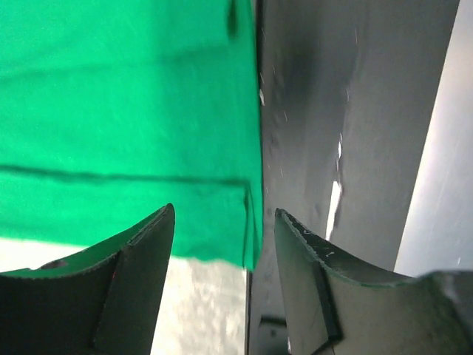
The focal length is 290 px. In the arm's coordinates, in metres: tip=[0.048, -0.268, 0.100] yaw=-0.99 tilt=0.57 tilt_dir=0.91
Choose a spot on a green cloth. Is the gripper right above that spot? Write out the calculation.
Green cloth: pixel (128, 97)
Going straight down, the gripper lands at: (252, 164)
Gap right in the picture ≈ -0.102 m
Gap up in the picture ≈ 0.050 m
Picture right, in the arm's axes = (cos(yaw), sin(yaw)) = (cos(-0.99), sin(-0.99)) = (0.549, -0.836)
Picture up, in the arm's axes = (-sin(yaw), cos(yaw)) = (0.836, 0.549)
Move = gap right × picture right + gap up × picture up = -0.102 × (0.549, -0.836) + 0.050 × (0.836, 0.549) = (-0.014, 0.113) m
Goal = tip + move = (0.048, -0.268) + (-0.014, 0.113) = (0.034, -0.155) m
Distance to move = √((-0.014)² + 0.113²) = 0.114 m
Lined up (within 0.02 m)? 0.114 ≥ 0.02, so no
